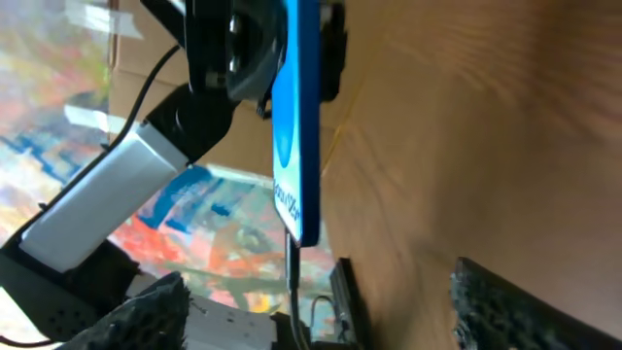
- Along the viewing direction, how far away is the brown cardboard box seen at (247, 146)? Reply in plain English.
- The camera depth at the brown cardboard box seen at (247, 146) is 87.5 cm.
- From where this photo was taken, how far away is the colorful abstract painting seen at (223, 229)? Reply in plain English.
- The colorful abstract painting seen at (223, 229) appears at a camera distance of 102.9 cm.
